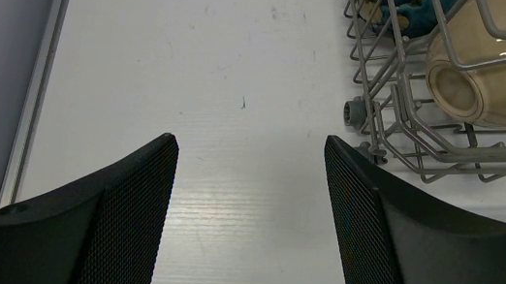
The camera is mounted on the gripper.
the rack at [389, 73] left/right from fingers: Right 10.8 cm.
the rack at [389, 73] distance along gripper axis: 13.7 cm.
